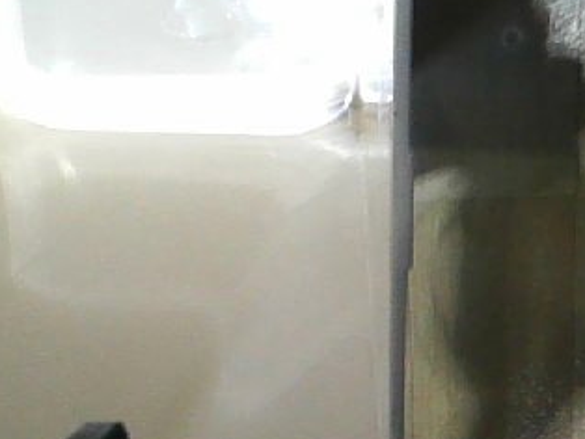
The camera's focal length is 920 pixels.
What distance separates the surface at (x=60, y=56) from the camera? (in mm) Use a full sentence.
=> From the viewpoint of this photo, the surface at (x=60, y=56) is 657 mm away.
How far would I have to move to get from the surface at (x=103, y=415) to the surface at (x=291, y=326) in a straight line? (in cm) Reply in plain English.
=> Straight-line distance, the surface at (x=103, y=415) to the surface at (x=291, y=326): 7.0 cm.
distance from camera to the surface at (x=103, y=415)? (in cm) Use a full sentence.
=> Measured from the camera, the surface at (x=103, y=415) is 29.1 cm away.
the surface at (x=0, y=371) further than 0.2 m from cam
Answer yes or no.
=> yes
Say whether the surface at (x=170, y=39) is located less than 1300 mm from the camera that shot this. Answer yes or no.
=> yes
